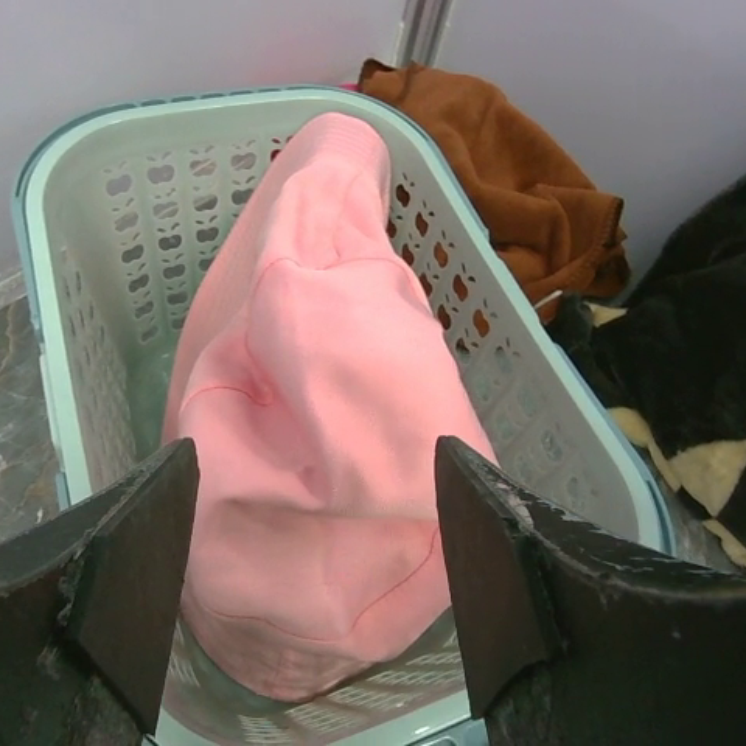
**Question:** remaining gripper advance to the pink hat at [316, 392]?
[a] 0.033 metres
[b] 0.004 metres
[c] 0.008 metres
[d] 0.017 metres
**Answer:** a

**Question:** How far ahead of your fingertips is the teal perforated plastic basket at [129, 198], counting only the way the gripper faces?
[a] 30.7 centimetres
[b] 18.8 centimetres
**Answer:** b

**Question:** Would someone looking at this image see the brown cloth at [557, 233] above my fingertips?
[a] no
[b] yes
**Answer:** b

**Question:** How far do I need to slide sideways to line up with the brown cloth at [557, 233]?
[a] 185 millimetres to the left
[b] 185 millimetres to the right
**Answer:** b

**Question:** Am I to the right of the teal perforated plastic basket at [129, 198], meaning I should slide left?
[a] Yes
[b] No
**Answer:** a

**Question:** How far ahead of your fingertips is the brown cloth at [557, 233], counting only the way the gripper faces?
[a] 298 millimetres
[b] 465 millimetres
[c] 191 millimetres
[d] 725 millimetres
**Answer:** a

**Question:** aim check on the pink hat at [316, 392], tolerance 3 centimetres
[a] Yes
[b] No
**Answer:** a

